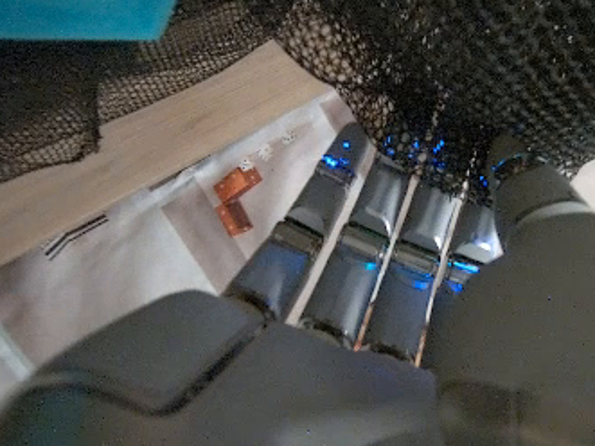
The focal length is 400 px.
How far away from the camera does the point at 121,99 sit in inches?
10.35

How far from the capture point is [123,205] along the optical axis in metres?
0.461

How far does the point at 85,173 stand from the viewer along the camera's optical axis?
0.361 metres

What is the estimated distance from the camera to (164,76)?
25.6 centimetres

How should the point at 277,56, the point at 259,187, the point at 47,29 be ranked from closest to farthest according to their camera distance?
1. the point at 47,29
2. the point at 277,56
3. the point at 259,187

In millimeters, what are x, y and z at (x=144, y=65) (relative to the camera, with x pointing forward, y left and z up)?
(246, 75, 75)

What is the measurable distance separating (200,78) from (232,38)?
3.4 centimetres

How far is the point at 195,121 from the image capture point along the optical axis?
0.369 metres

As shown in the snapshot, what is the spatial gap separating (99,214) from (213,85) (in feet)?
0.674

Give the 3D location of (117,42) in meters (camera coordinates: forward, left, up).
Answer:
(0.226, 0.080, 0.078)

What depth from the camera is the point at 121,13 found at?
5.39 inches

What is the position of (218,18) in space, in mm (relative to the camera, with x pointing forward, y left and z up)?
(236, 37, 98)

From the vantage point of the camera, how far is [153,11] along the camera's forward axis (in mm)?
140

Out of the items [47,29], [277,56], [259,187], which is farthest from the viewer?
[259,187]

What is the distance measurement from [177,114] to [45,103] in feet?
0.362

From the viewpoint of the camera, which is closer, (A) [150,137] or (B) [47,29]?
(B) [47,29]

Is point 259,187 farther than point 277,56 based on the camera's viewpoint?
Yes

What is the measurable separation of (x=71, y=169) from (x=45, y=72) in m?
0.129

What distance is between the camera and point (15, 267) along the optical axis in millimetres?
464

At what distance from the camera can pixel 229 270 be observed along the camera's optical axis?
45.3 cm

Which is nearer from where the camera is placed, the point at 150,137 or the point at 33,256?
the point at 150,137

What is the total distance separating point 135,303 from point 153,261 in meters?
0.042
